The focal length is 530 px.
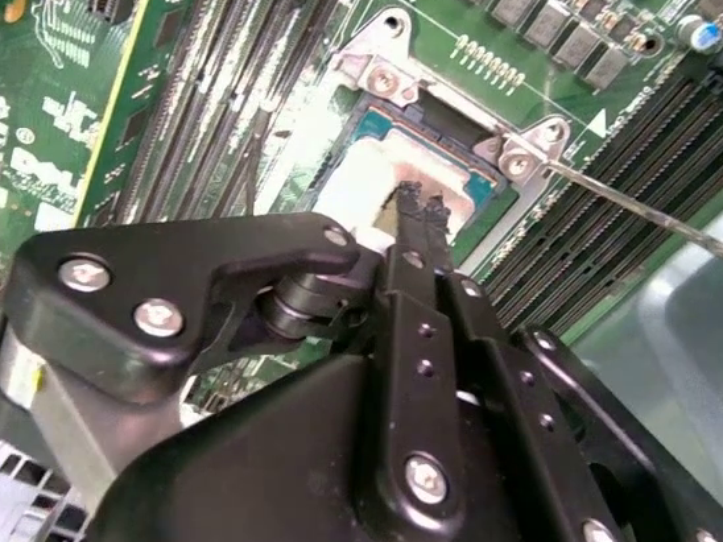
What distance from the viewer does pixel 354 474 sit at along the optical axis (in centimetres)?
6.8

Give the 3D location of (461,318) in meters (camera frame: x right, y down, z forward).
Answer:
(0.021, 0.010, 0.110)

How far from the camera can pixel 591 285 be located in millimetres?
181

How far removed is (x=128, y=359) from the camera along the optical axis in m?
0.07

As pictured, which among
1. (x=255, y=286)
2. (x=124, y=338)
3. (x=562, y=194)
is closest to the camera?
(x=124, y=338)

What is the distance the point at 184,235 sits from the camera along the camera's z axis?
0.09m

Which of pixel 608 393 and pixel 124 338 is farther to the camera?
pixel 608 393

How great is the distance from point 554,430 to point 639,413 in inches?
3.86

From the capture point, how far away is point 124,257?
0.08 m

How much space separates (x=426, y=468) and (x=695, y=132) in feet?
0.45

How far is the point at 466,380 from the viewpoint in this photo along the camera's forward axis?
101 millimetres

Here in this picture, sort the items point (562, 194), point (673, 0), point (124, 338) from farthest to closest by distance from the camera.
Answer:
point (562, 194) > point (673, 0) > point (124, 338)

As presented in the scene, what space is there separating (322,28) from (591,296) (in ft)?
0.41

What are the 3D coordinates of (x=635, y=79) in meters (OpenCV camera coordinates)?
(0.076, -0.053, 0.143)

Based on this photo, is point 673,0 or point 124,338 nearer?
point 124,338

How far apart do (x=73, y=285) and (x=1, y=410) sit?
0.02 m

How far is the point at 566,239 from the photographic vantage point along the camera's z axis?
6.73 inches

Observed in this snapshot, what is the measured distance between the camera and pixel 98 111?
158mm

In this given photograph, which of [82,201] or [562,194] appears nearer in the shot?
[82,201]

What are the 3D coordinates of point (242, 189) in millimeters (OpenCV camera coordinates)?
(-38, -26, 168)

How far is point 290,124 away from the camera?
0.15m

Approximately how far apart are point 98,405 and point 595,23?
0.468 ft

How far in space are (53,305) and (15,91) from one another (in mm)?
127
